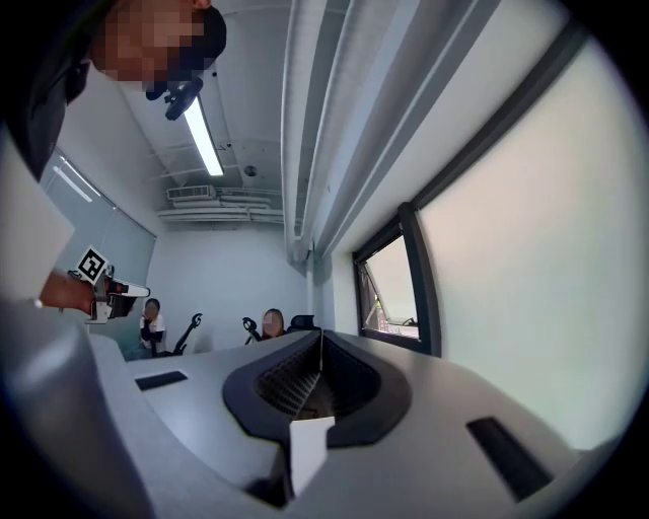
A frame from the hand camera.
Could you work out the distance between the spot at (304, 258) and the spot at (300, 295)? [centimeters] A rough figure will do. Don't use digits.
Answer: sixty-two centimetres
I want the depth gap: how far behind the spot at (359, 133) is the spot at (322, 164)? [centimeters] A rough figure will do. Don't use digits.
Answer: eighteen centimetres
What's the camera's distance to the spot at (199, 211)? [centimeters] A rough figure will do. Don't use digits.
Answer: two hundred thirteen centimetres
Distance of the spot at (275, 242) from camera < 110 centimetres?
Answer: nope
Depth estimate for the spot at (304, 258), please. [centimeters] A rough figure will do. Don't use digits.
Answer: two hundred thirty-six centimetres
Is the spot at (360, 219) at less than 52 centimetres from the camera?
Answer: nope
